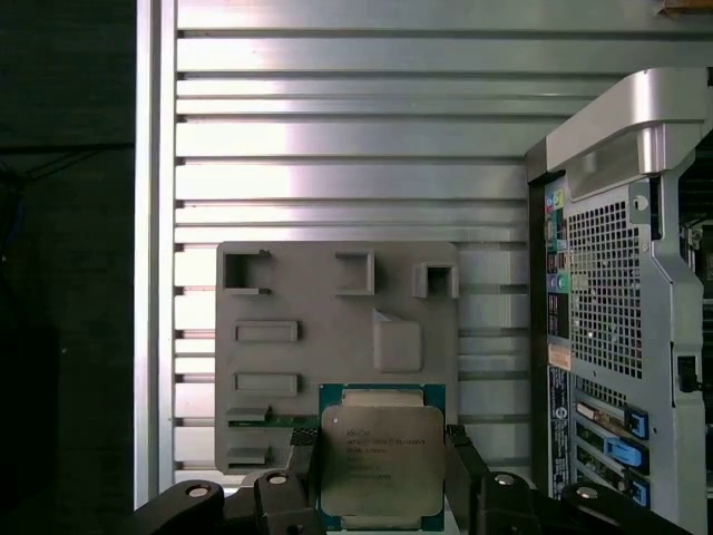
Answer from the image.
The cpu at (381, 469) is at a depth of 6.0 in.
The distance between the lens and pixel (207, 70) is 16.1 in.
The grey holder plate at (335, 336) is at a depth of 15.7 in.
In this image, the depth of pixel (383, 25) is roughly 16.2 in.
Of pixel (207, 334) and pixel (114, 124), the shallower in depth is pixel (207, 334).
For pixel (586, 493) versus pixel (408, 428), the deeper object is pixel (408, 428).
